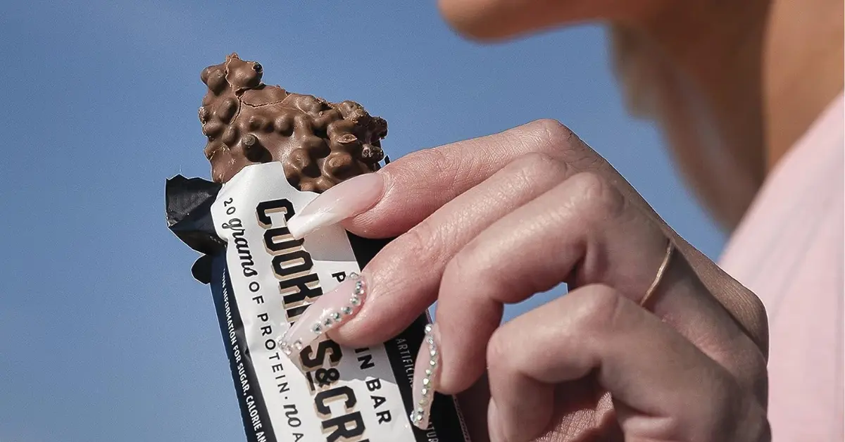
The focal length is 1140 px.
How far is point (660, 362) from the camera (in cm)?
27.3
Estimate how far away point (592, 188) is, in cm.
27.9
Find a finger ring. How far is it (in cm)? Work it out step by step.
Pixel: (659, 273)
Edge pixels: (642, 306), (672, 244)
Span in pixels = √((672 − 642)² + (306 − 244)²) = 69 px
Real span ≈ 1.7 cm
Distance from the camera = focal length × real span / span in pixels = 1140 × 1.7 / 69 = 28.1 cm
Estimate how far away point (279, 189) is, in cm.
30.8
